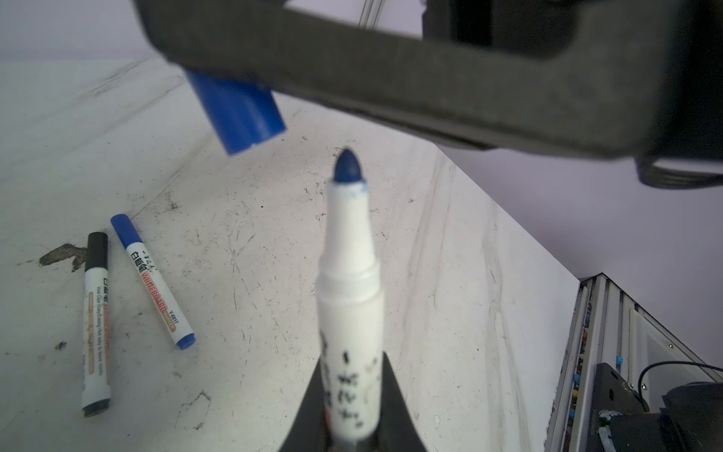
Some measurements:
Query: Of the point at (73, 245) and the point at (90, 120), which lies nearer to the camera?
Result: point at (73, 245)
Query: Quick one: depth of the point at (650, 397)? Answer in centimeters.
Result: 36
Query: Tell me the distance from the camera to the point at (604, 261). Answer in centimeters.
Result: 50
